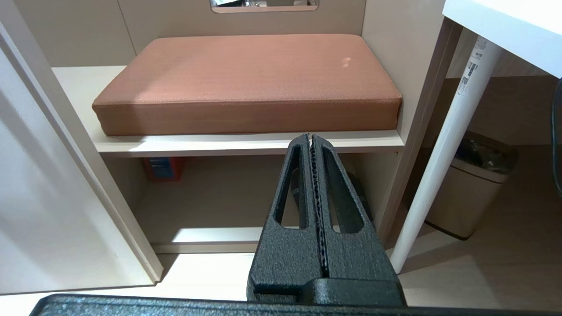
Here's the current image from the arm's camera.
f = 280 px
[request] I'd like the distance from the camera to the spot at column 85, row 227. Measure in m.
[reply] Around 0.637 metres.
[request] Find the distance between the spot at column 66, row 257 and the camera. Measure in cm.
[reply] The camera is 70.8 centimetres from the spot at column 66, row 257.
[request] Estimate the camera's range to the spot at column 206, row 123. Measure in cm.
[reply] The camera is 64.0 centimetres from the spot at column 206, row 123.
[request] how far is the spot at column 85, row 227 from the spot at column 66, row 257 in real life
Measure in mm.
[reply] approx 154 millimetres
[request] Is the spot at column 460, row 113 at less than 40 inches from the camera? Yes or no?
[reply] Yes
